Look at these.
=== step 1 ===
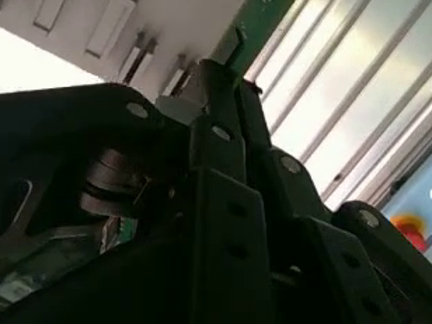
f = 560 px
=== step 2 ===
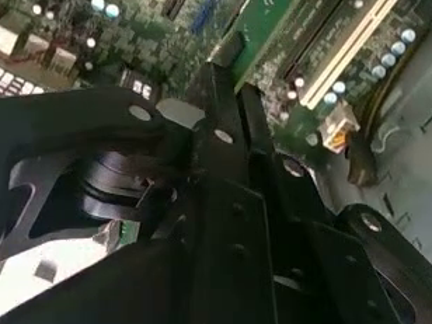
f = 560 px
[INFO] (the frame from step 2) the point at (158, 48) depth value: 34.3 cm
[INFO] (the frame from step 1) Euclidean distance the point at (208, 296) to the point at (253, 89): 9.8 cm
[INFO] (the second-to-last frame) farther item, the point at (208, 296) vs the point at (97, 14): the point at (97, 14)
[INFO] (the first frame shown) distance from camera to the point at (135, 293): 7.9 cm
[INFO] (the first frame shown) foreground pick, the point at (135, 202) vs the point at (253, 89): the point at (135, 202)
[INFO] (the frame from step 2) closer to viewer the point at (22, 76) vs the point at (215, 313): the point at (215, 313)
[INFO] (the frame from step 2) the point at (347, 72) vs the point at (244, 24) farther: the point at (347, 72)
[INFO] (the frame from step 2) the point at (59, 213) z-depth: 10.7 cm
